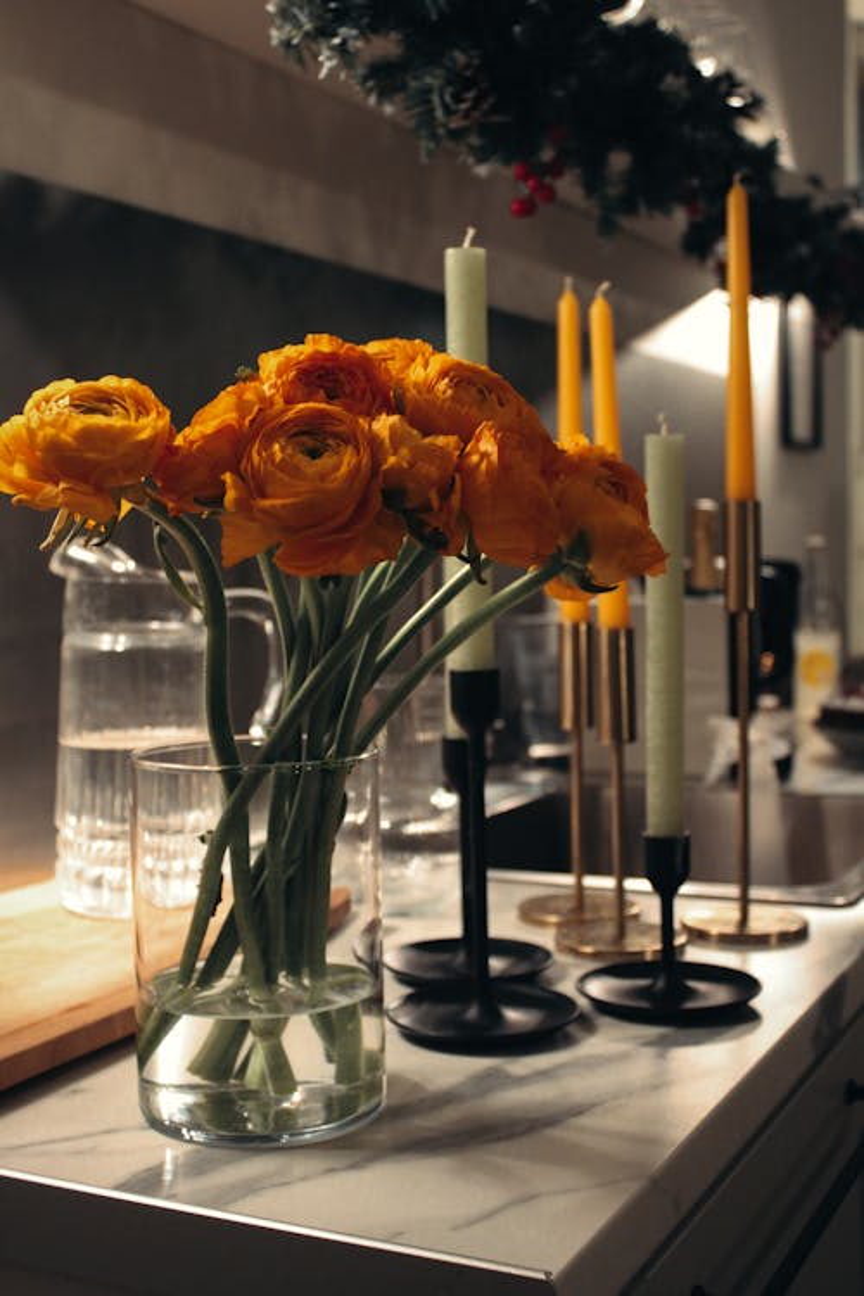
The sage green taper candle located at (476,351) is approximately 0.02 m in width.
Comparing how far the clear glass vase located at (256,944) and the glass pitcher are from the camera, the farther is the glass pitcher.
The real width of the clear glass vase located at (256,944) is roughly 0.12 m.
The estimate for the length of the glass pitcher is 0.23 m.
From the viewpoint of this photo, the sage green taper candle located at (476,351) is 1.35 m away.
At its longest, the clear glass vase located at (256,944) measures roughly 0.19 m.
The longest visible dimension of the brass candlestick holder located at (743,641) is 0.28 m.
